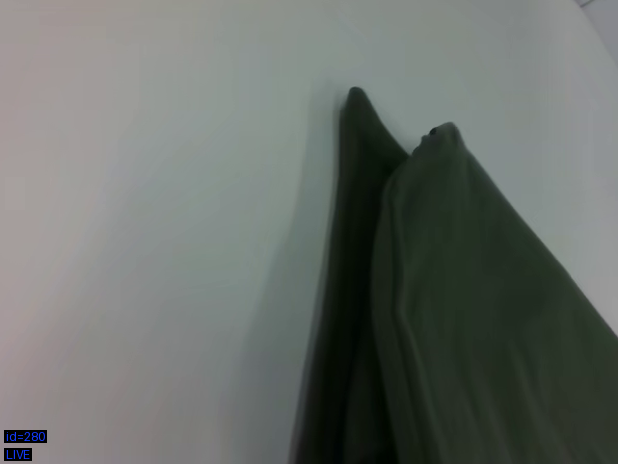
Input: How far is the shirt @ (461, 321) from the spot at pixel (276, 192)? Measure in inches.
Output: 3.8
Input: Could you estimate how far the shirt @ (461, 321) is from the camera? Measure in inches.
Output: 10.3
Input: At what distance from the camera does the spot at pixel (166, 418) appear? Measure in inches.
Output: 6.4
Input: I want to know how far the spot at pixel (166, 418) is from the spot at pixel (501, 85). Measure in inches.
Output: 16.1
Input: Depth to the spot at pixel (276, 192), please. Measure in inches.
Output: 9.1
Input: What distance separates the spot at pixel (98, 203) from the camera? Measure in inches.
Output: 6.7
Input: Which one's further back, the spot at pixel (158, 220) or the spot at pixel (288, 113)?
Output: spot at pixel (288, 113)
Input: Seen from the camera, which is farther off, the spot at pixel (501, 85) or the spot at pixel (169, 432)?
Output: spot at pixel (501, 85)
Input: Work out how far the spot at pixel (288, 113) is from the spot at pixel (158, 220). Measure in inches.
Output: 3.6
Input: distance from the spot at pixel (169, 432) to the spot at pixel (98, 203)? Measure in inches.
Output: 2.5
